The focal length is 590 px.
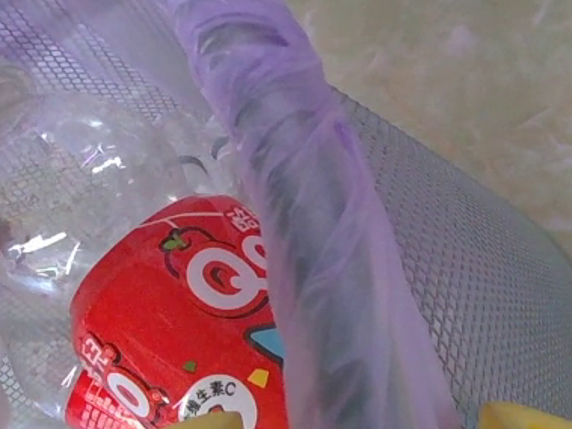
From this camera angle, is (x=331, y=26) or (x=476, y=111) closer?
(x=476, y=111)

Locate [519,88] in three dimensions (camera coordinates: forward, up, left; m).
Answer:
(0.325, 0.073, -0.135)

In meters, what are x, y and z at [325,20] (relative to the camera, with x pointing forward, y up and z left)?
(0.419, 0.139, -0.029)

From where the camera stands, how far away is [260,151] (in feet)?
0.293

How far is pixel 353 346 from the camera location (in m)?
0.076

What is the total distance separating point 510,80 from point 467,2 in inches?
2.41

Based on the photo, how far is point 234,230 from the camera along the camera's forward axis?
15.2cm

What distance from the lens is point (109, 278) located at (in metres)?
0.150

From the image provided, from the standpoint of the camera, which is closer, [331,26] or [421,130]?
[421,130]

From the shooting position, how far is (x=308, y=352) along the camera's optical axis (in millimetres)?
78

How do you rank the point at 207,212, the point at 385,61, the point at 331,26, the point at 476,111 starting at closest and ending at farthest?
the point at 207,212 → the point at 476,111 → the point at 385,61 → the point at 331,26

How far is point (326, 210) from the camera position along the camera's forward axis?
0.083 meters

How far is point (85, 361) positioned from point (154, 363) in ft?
0.075

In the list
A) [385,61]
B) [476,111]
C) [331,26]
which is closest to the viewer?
[476,111]

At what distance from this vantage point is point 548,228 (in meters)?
0.305

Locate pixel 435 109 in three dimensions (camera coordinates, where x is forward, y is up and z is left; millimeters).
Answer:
(357, 65, -93)

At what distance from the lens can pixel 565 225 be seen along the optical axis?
30.1 centimetres

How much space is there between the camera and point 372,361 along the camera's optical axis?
75 millimetres

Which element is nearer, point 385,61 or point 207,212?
point 207,212

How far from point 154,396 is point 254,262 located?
0.039m

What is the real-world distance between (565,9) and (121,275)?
28.7cm

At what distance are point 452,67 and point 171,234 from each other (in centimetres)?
25.8

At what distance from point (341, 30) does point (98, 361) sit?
31.9cm
